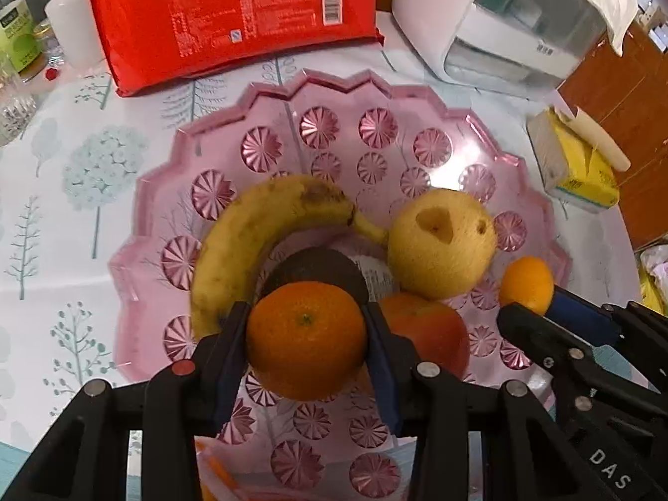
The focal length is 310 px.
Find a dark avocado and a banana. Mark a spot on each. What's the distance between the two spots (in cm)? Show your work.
Dark avocado: pixel (313, 267), depth ≈ 15.0 cm
Banana: pixel (248, 239), depth ≈ 14.8 cm
Offset across the image ≈ 3.4 cm
Depth offset = 15.0 − 14.8 = 0.2 cm
Straight-line distance = √(offset across the image² + depth offset²) = √(3.4² + 0.2²) = 3.4 cm
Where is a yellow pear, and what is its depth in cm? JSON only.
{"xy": [443, 244], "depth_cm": 15.6}
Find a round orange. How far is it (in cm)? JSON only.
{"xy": [305, 338], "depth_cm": 9.3}
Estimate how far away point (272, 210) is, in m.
0.158
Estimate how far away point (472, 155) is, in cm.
19.6
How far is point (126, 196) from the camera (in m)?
0.211
